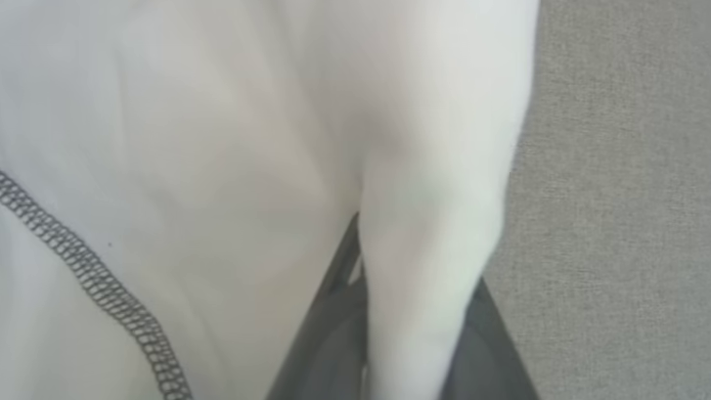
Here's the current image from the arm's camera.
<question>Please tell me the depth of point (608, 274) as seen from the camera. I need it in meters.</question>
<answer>About 0.22 m.</answer>
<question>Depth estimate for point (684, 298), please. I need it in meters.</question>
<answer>About 0.22 m.</answer>
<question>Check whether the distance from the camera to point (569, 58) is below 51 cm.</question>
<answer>Yes.</answer>
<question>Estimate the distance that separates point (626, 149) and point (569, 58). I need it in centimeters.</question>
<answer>About 5 cm.</answer>
